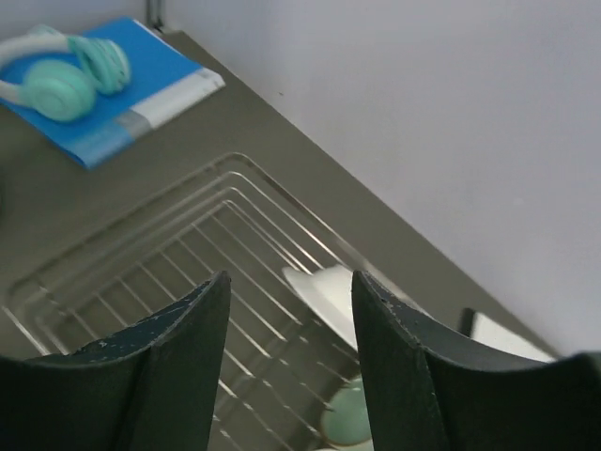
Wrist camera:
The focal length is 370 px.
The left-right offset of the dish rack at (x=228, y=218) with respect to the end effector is 10.5 cm left.
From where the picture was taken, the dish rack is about 56.5 cm away.
